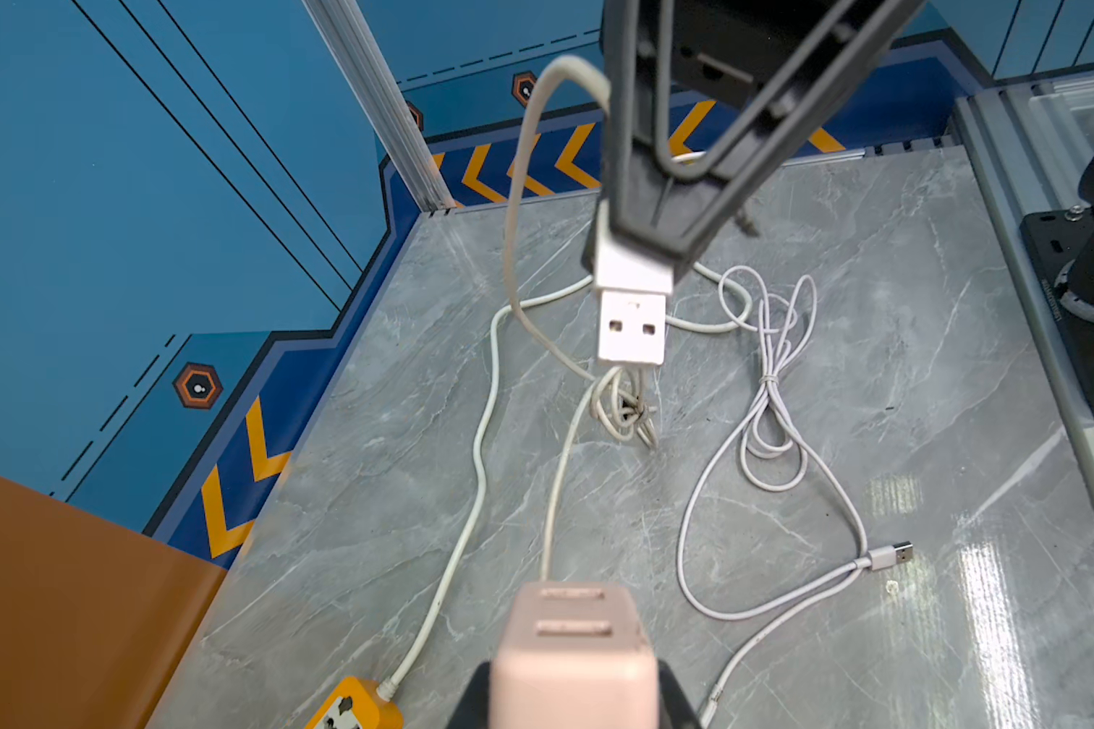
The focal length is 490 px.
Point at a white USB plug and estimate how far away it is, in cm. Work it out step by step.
Position in the image: (631, 276)
Edge pixels: (593, 281), (672, 285)
Span in pixels = sqrt((672 - 593)^2 + (285 - 281)^2) = 79 px
Real span: about 1.4 cm
Distance = focal length * real span / span in pixels = 490 * 1.4 / 79 = 8.7 cm
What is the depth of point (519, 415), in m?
0.500
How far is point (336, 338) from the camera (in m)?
0.659
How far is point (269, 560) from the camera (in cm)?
48.8
